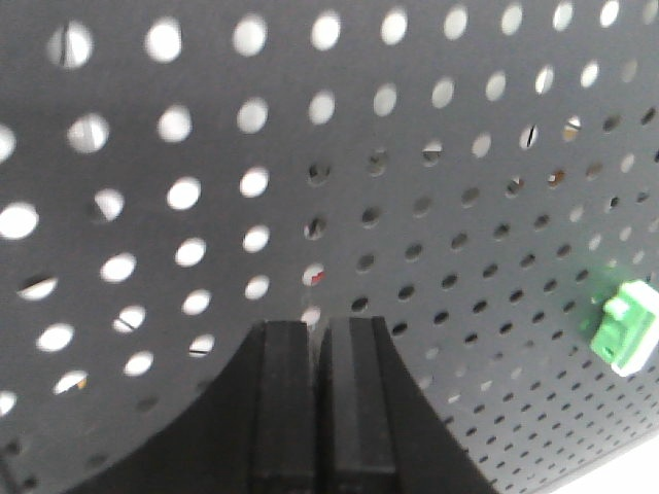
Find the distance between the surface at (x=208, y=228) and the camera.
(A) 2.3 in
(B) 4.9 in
B

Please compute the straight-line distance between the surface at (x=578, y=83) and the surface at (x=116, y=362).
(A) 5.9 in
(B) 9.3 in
A

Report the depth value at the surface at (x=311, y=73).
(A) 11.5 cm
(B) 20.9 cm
A

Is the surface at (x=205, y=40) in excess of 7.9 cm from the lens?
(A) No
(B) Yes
B

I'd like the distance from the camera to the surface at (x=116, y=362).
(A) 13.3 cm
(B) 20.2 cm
A

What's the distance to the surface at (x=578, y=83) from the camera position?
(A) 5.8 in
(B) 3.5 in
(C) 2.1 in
A

